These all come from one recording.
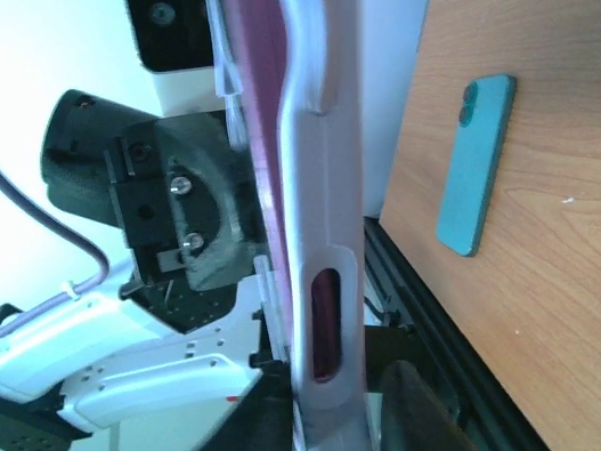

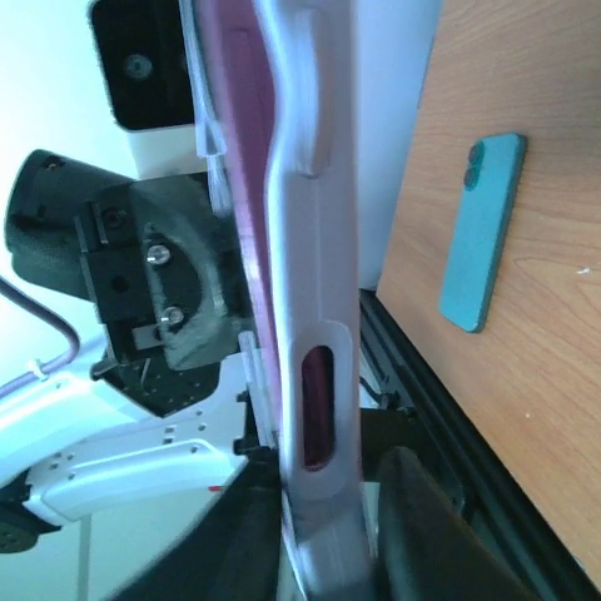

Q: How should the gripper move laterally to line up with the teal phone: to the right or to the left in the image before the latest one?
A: right
